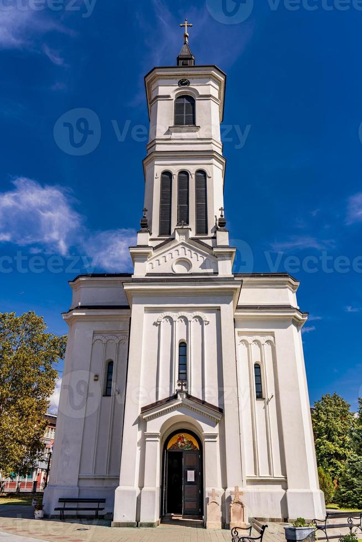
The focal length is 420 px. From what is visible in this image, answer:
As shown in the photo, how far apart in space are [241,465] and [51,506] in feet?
30.8

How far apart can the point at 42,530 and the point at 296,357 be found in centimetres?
1395

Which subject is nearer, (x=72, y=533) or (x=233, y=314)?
(x=72, y=533)

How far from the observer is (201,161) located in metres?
26.8

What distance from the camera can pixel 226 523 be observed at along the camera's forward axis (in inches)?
632

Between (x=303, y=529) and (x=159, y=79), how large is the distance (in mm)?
28842

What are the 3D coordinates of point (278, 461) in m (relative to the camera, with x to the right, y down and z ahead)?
(4.63, 9.04, 19.69)

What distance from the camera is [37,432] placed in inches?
1236

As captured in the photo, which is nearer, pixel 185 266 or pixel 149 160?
pixel 185 266

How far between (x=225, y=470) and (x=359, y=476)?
1200cm

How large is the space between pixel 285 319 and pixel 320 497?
8663mm

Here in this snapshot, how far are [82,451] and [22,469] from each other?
14913 millimetres

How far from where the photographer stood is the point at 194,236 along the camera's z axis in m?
24.5

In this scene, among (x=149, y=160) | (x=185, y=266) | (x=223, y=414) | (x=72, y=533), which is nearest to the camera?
(x=72, y=533)

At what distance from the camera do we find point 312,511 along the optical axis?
60.0 feet

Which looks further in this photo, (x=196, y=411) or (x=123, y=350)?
(x=123, y=350)

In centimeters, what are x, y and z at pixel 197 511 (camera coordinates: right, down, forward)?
(74, 1057, 1820)

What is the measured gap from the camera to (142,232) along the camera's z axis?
2327 centimetres

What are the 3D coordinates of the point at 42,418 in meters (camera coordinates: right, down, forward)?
(-10.90, 11.69, 32.78)

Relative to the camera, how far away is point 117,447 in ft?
68.4

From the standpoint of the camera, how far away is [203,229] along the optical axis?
2486 cm

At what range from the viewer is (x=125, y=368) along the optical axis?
22.4 meters

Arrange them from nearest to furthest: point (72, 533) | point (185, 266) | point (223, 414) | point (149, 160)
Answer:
point (72, 533) < point (223, 414) < point (185, 266) < point (149, 160)
